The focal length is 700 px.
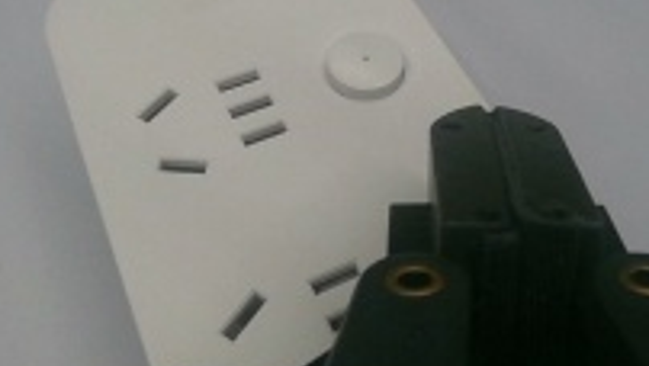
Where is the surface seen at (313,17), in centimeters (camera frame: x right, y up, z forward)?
(-0.2, 3.2, 13.3)

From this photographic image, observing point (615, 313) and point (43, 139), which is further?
point (43, 139)

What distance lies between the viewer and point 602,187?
14.9 centimetres

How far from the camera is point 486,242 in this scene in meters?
0.07

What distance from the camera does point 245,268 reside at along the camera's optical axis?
10.7cm

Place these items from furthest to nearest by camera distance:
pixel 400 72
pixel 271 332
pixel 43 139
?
pixel 43 139, pixel 400 72, pixel 271 332

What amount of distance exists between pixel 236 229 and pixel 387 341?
0.168 feet

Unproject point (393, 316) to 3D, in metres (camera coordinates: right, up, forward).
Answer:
(0.007, -0.012, 0.066)

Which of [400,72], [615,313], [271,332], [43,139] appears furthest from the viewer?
[43,139]

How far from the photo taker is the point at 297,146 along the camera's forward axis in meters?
0.12

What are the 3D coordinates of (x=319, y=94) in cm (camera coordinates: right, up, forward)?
(-0.1, 1.6, 12.3)

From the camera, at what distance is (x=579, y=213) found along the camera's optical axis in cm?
7.3

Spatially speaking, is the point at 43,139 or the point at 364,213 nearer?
the point at 364,213

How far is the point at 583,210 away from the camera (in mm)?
74

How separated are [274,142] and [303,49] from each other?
21mm

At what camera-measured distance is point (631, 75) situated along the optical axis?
0.17m

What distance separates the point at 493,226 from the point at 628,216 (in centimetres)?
8.6

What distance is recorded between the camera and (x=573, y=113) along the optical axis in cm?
16.0

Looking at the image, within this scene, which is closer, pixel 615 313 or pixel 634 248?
pixel 615 313

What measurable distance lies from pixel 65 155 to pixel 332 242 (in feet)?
0.24

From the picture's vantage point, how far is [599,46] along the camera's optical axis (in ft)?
0.56

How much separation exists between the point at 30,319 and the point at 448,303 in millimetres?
97

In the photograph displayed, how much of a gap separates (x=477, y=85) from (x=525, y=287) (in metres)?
0.10
